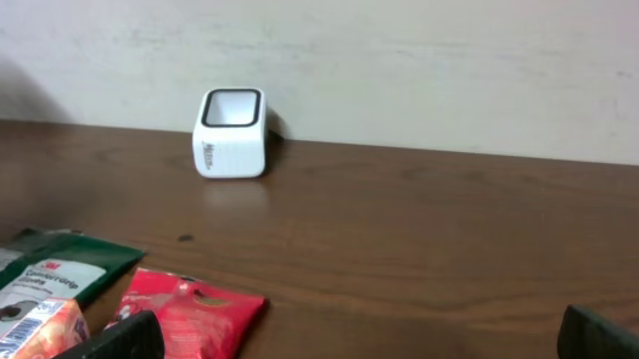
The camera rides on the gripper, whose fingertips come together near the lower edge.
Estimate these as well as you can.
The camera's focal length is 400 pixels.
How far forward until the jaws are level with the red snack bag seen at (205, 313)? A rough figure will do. Approximately 6 in
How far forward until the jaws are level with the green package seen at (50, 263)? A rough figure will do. Approximately 8 in
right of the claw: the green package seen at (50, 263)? Nope
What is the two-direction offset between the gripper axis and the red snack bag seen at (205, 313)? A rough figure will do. Left 4 in; down 4 in
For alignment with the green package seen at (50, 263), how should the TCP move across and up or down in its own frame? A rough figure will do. Left 10 in; down 5 in
